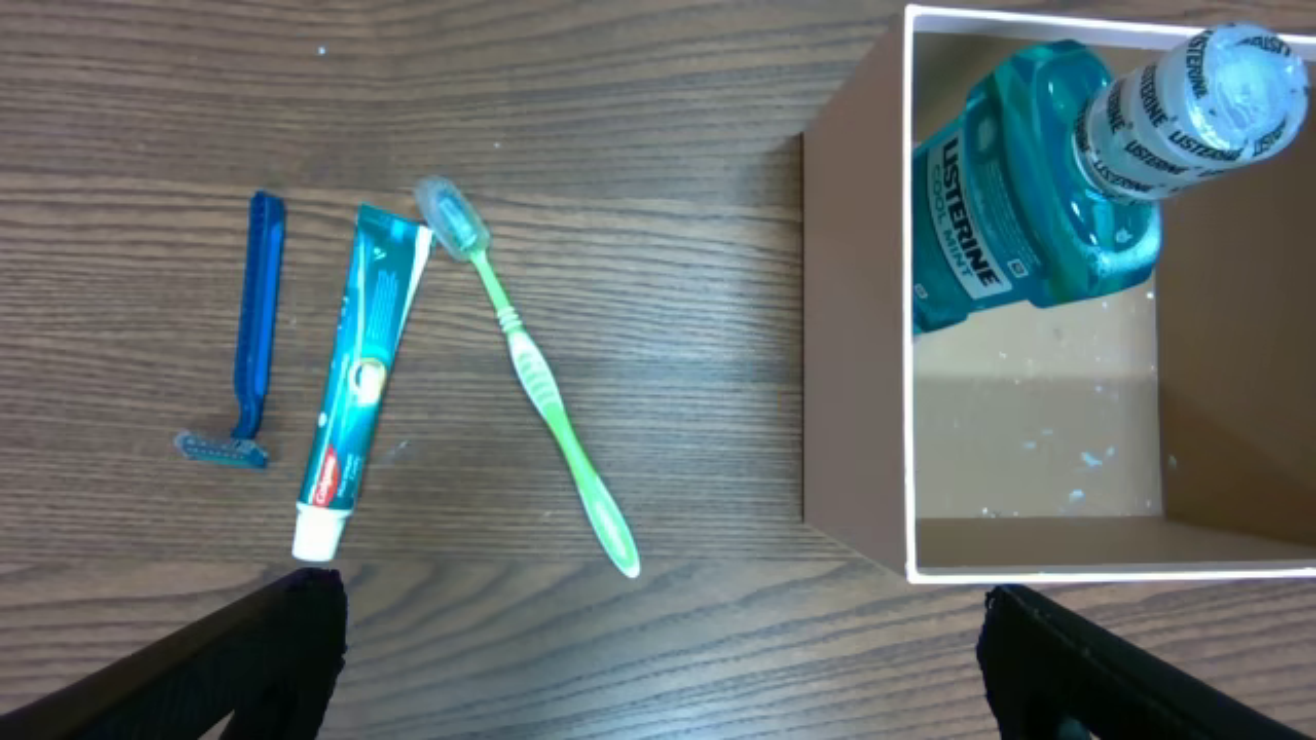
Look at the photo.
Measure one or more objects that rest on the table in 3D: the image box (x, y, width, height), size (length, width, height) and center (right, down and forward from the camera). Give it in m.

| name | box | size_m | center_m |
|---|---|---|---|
| green toothbrush | [415, 177, 224, 401] | [0.181, 0.020, 0.025] | [-0.051, 0.004, 0.282] |
| blue razor | [175, 191, 111, 278] | [0.111, 0.034, 0.026] | [-0.169, -0.018, 0.269] |

